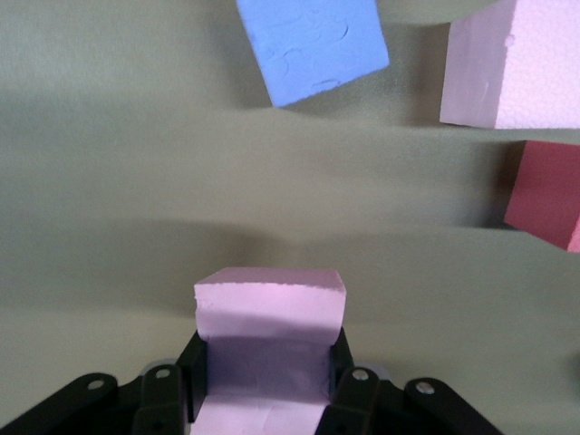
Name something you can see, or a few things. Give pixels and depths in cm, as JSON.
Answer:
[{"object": "pink block", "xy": [269, 313], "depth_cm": 13.3}]

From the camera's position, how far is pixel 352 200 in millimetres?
245

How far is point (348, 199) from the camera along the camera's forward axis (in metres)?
0.24

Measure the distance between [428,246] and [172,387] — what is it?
0.21 meters

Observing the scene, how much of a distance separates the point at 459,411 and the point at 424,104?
18.8 cm

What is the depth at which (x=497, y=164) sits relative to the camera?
9.57 inches

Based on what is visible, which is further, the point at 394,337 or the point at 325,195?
the point at 394,337

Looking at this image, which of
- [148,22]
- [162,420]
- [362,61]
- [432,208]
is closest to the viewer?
[162,420]

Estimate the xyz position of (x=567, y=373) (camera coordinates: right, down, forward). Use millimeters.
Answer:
(240, 133, 304)

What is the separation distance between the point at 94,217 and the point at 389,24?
0.23 m

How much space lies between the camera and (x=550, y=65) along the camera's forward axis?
0.16m

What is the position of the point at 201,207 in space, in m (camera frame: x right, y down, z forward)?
(-0.062, -0.010, 0.240)

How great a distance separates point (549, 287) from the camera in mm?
276

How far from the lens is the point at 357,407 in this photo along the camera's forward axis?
96 mm

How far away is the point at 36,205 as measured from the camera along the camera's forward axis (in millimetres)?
233

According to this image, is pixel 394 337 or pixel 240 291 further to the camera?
pixel 394 337

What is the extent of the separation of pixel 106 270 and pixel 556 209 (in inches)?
11.75

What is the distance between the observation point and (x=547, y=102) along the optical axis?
16.9 cm
